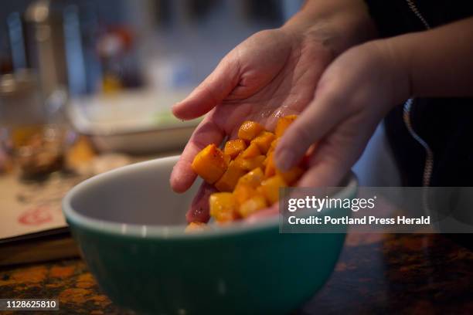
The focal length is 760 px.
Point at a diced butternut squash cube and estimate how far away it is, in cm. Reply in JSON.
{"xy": [210, 164], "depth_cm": 66.2}
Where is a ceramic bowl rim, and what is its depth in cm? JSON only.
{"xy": [166, 229], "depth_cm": 52.9}
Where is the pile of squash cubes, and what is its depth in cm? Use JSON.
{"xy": [244, 172], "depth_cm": 66.2}
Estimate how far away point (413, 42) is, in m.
0.62
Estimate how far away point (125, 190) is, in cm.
68.5
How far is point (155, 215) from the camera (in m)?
0.72
